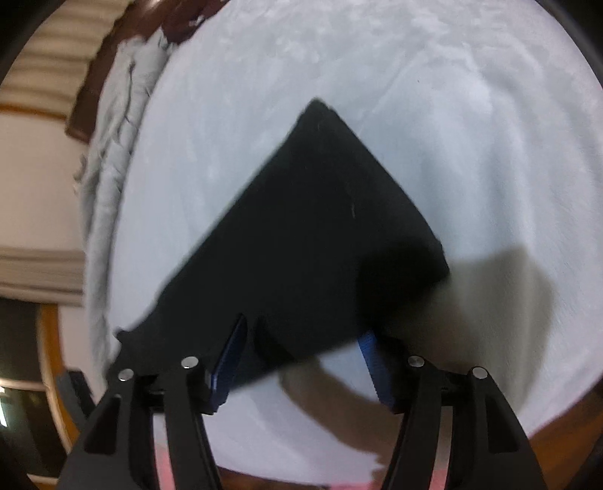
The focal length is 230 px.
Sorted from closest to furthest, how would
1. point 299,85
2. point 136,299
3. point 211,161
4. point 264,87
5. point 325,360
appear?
point 325,360, point 299,85, point 264,87, point 211,161, point 136,299

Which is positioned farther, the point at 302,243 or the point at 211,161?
the point at 211,161

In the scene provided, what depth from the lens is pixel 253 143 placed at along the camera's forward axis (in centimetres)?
17.7

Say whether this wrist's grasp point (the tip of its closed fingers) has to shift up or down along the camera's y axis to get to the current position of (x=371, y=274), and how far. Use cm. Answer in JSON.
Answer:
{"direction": "up", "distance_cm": 2.7}

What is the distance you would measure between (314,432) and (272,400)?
0.137 ft

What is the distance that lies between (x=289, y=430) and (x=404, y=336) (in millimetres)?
115

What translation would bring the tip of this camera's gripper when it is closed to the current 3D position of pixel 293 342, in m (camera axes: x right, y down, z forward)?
(-0.006, 0.017, 0.005)

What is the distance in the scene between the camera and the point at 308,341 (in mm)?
128

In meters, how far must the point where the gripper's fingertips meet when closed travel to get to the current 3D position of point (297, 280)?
0.022

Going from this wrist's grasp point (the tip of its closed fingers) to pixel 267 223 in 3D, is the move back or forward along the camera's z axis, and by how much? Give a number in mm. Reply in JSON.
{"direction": "forward", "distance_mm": 24}

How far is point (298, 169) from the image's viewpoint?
141 millimetres

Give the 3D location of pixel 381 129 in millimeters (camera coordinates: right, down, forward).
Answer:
(45, -70, 109)

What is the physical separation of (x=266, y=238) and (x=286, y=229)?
18mm

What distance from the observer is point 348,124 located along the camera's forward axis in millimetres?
123

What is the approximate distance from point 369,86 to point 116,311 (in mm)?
833

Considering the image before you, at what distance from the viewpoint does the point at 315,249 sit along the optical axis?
0.419 feet

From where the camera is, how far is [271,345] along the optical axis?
0.475 ft

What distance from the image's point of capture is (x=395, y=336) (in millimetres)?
99

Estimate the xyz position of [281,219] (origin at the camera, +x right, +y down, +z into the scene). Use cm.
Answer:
(-1.2, -2.3, 14.6)

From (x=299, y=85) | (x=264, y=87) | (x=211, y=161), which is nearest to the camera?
(x=299, y=85)

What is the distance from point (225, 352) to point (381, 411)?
0.289 feet

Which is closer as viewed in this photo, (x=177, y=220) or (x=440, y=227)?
(x=440, y=227)

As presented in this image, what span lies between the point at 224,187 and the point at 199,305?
112 mm

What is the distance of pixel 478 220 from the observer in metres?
0.079

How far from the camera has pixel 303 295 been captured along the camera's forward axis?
131 millimetres

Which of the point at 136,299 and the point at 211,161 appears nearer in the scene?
the point at 211,161

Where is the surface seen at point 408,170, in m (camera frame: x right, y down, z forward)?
(0.053, -0.042, 0.100)
